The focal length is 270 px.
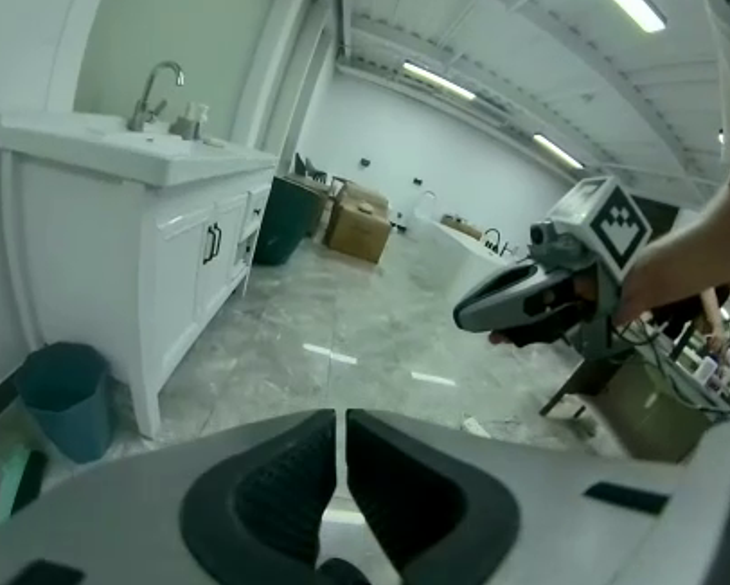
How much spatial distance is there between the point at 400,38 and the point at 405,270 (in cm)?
310.3

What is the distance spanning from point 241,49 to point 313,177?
8.176 ft

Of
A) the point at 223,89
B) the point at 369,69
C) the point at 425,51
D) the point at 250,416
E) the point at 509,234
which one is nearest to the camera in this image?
the point at 250,416

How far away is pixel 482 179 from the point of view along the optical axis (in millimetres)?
4925

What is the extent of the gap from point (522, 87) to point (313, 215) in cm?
375.6

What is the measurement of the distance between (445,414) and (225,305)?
1261mm

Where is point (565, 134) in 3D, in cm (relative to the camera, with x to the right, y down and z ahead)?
(327.6, -244.4, 344.4)

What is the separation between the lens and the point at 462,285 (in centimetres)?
261.6

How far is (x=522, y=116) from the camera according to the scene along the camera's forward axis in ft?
12.03

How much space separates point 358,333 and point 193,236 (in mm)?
1166

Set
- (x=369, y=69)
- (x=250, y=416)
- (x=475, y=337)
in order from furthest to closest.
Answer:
1. (x=369, y=69)
2. (x=475, y=337)
3. (x=250, y=416)

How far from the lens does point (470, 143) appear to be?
15.135 feet

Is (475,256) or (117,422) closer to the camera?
(117,422)

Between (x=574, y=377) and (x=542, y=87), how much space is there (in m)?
3.69

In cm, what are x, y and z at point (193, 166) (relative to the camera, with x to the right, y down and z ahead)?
(-32.7, -24.1, 42.5)

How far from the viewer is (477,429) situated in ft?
3.98

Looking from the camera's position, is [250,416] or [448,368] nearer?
[250,416]

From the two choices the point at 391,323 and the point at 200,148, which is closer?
the point at 200,148

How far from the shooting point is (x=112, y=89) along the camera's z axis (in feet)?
1.84

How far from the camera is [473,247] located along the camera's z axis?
276.2cm

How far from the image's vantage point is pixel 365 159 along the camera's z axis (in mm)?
4606

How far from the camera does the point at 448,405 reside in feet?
4.41

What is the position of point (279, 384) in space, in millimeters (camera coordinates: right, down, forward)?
(-346, 384, 1059)
